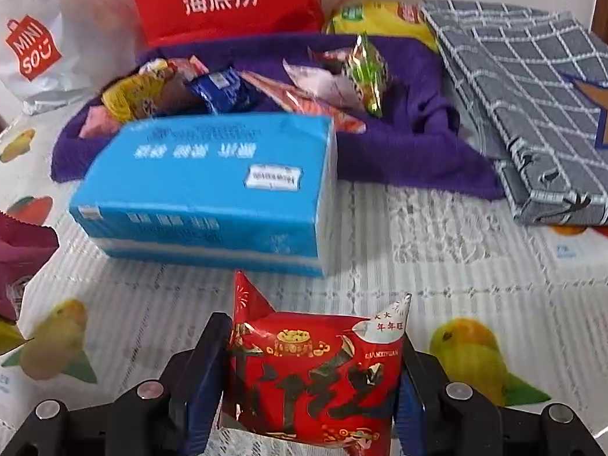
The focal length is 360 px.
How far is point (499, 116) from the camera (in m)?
0.222
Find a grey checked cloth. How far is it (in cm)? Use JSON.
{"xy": [511, 60], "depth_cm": 31.4}
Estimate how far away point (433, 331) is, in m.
0.175
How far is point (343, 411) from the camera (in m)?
0.083
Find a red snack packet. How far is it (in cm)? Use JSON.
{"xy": [308, 377], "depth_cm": 8.4}
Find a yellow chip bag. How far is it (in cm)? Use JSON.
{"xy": [370, 16], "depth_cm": 36.8}
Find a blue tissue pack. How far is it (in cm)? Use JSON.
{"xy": [234, 191], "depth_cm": 17.1}
